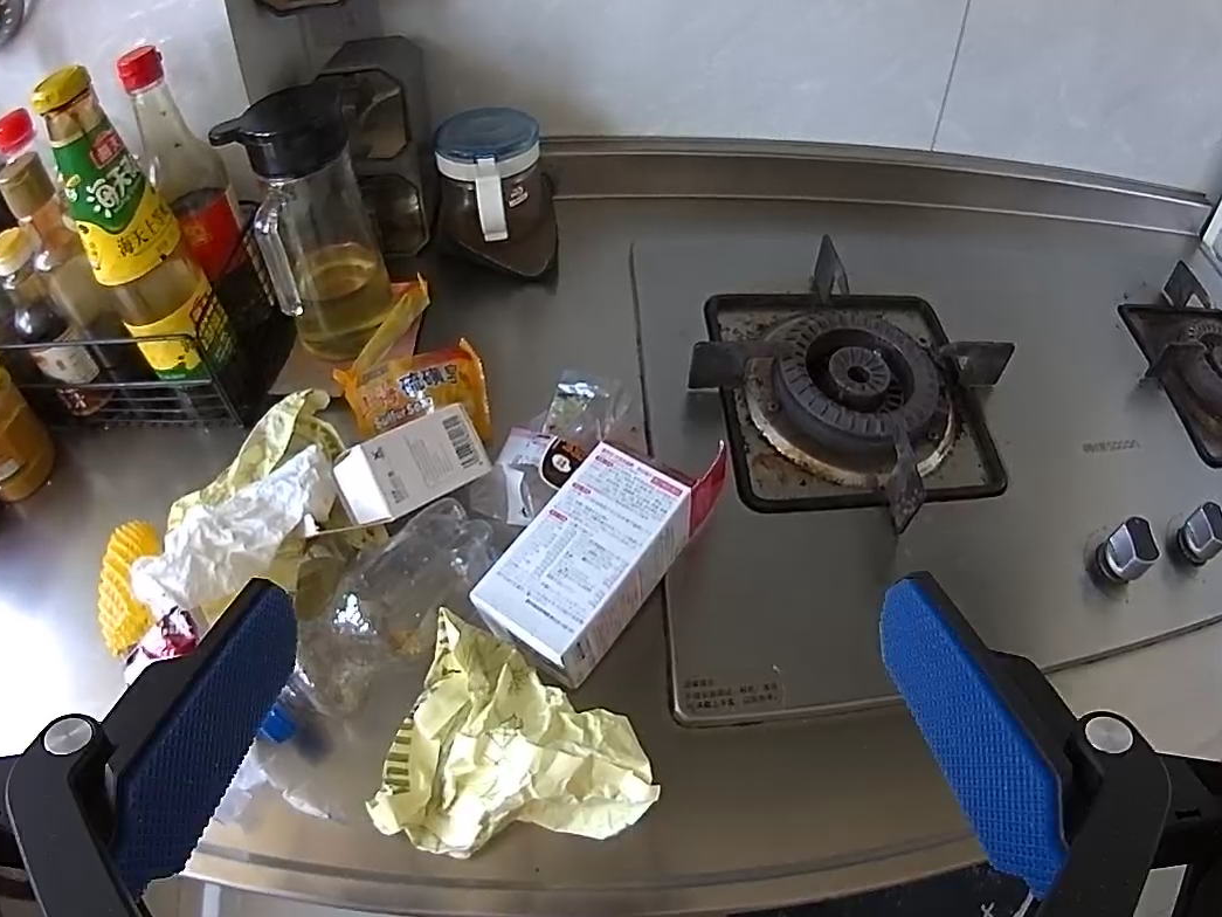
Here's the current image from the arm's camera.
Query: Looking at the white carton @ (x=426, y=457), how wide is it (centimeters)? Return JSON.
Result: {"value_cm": 4.4}
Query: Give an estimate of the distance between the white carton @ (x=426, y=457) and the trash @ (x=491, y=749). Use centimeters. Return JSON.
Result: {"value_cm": 16.5}
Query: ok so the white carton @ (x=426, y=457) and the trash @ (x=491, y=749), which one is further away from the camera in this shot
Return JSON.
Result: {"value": "white carton"}
